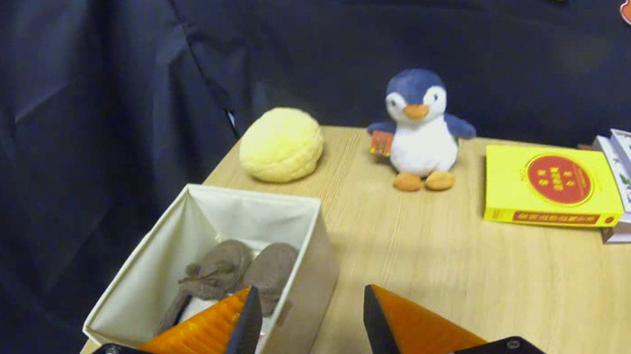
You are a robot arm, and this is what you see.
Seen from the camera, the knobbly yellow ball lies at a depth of 53 cm.
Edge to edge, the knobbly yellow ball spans 16 cm.
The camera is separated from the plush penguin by 47 cm.
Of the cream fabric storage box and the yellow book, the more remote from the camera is the yellow book.
